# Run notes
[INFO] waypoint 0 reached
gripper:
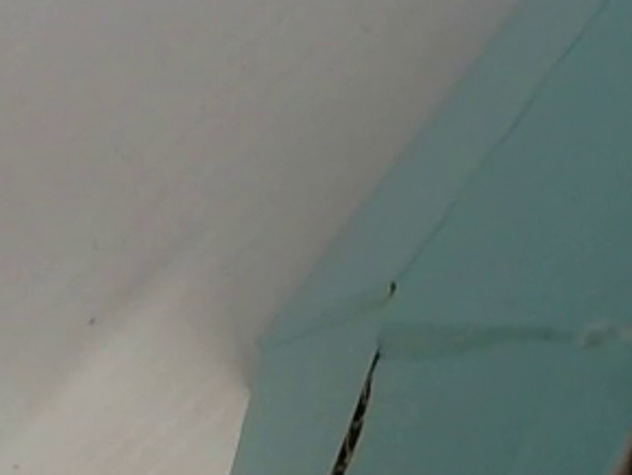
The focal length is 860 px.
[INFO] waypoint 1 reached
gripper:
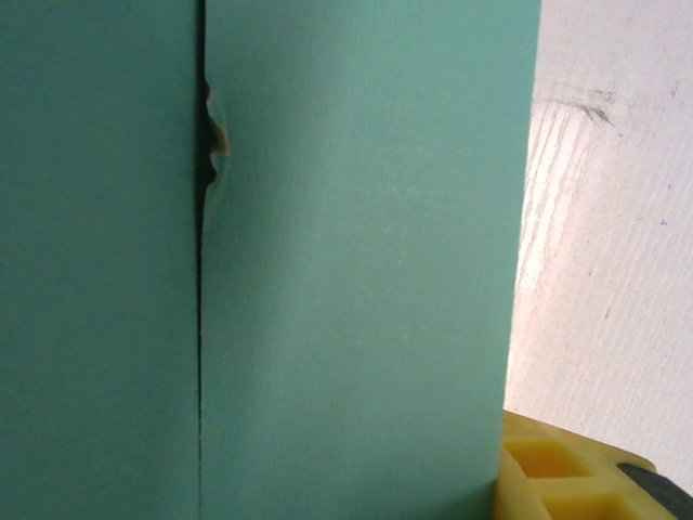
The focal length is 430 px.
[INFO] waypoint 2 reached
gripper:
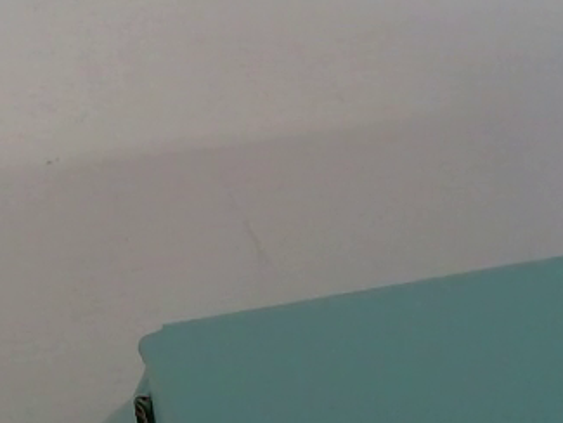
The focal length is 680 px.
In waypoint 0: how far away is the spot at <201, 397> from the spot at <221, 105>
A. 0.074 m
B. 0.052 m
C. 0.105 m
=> A
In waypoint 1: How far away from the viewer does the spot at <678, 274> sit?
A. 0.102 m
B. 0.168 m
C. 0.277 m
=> B
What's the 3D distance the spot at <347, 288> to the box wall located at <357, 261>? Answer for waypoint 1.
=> 0.004 m
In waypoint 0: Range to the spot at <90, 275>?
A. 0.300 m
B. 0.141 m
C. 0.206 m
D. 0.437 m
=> C
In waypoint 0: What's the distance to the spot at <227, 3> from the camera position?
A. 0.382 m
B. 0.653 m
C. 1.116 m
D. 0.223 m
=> D
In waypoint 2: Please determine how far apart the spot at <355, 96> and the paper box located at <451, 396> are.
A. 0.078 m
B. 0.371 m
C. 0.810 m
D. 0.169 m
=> D
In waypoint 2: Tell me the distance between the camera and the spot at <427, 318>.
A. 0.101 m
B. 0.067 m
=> A
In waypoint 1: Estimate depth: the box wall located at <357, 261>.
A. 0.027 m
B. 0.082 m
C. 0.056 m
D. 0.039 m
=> C
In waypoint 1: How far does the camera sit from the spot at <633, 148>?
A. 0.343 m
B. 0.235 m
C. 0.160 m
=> C
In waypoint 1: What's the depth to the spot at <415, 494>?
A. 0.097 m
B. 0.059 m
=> B
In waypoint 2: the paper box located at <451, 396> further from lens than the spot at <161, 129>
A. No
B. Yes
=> A
